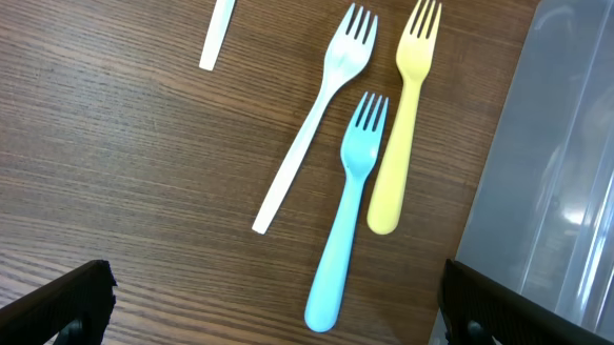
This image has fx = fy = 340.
Can you tell me whether the white handle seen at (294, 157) is more than 7 centimeters from the gripper's fingertips in a straight line? Format: JSON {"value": true}
The white handle stays where it is. Does the pale-yellow plastic fork seen at (418, 38) need to move up or down in the image to get there? Format: JSON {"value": "down"}
Which side of the gripper jaws is the pale-yellow plastic fork seen at (418, 38) on in the image, right or left? Format: JSON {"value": "right"}
